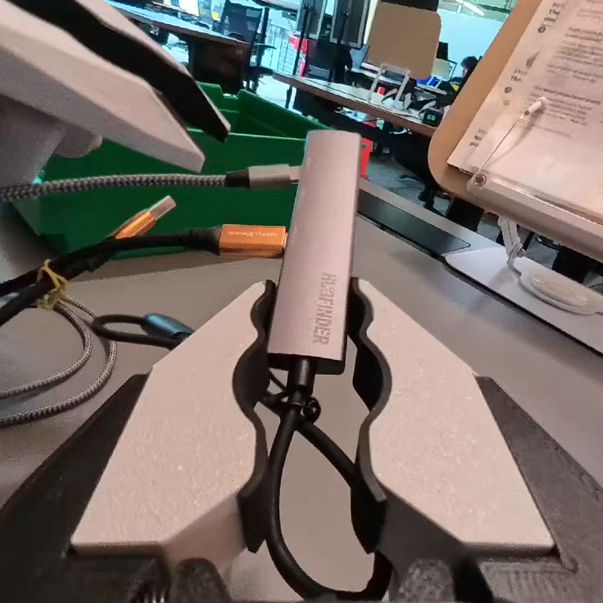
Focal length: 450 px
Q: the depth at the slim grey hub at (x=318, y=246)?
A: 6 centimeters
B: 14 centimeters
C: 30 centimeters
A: B
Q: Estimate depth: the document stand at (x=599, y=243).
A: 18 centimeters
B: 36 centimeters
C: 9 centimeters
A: B
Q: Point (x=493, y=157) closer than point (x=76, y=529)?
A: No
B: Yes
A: A
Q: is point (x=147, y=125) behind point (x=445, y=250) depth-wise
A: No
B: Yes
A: A
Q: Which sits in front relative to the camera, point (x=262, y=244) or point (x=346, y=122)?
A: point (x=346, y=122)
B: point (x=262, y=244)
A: B
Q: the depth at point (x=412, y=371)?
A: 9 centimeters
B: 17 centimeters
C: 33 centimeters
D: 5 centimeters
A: A
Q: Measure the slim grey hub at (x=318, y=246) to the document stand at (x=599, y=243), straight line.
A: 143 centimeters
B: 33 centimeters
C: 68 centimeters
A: B
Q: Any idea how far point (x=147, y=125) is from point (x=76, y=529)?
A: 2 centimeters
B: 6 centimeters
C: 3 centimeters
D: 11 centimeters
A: D
